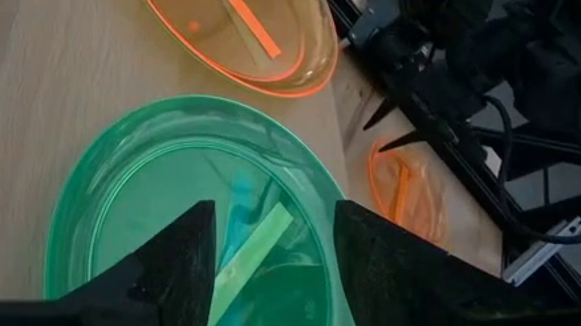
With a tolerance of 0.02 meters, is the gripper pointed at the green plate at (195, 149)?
No
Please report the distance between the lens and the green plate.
0.198 meters
